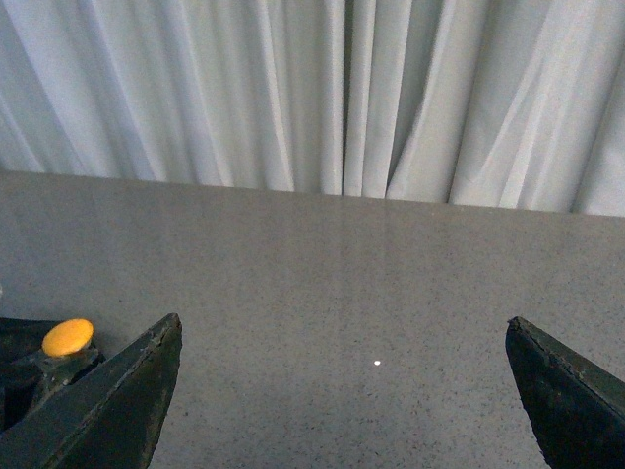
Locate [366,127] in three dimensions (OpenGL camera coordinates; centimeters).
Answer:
(8.3, 16.4, -60.3)

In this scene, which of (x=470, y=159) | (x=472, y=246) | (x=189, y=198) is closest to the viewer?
(x=472, y=246)

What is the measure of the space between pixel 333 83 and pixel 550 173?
0.36 m

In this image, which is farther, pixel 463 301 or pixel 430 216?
pixel 430 216

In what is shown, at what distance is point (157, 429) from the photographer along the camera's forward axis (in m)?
0.09

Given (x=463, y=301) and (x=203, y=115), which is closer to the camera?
(x=463, y=301)

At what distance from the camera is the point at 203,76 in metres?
0.63

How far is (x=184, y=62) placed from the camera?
61.5 cm

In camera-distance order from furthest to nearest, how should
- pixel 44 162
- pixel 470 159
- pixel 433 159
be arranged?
pixel 44 162, pixel 433 159, pixel 470 159

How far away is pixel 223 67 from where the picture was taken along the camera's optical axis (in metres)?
0.64

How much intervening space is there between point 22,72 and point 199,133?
34.4 centimetres

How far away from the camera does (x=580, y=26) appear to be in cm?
46.7

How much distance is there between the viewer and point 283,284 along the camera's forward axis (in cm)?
48.8

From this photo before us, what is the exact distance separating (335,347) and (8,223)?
0.58 meters

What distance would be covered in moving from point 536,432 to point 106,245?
0.60 meters

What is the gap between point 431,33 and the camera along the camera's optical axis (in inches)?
20.06

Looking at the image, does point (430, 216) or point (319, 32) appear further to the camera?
point (430, 216)

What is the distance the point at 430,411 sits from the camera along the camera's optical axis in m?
0.34

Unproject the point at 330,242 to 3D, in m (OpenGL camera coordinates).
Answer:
(0.025, -0.012, -0.563)

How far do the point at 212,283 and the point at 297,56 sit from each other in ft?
1.20

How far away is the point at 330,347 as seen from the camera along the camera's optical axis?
1.311 ft

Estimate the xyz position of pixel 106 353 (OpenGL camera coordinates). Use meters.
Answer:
(-0.213, -0.123, -0.400)

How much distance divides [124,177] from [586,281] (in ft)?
2.67
